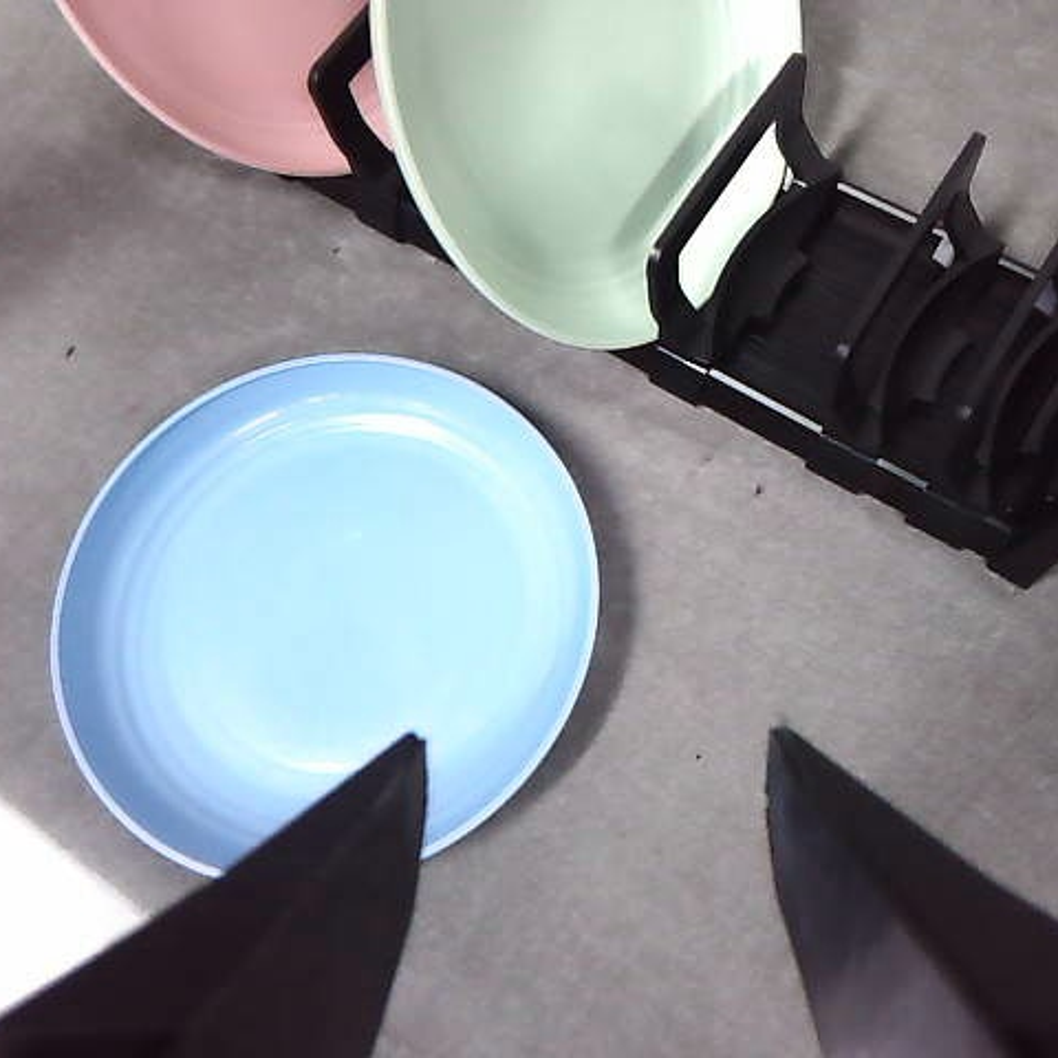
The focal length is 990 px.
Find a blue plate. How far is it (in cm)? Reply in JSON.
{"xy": [340, 560], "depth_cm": 38.5}
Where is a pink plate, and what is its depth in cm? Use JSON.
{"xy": [217, 67], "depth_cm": 40.9}
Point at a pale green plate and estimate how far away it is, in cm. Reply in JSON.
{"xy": [556, 122], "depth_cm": 37.1}
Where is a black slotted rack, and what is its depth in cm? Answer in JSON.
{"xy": [913, 386], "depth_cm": 38.9}
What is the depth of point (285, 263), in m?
0.445
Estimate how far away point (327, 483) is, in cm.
39.5
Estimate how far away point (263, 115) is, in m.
0.417
